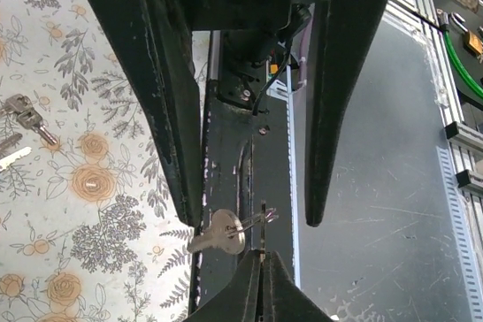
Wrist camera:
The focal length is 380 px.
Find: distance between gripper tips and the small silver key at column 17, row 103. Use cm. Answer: 34.2
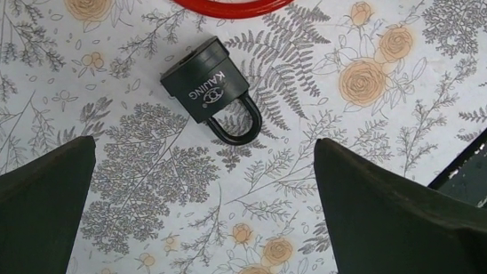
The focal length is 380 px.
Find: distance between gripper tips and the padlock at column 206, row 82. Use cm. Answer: 14.8
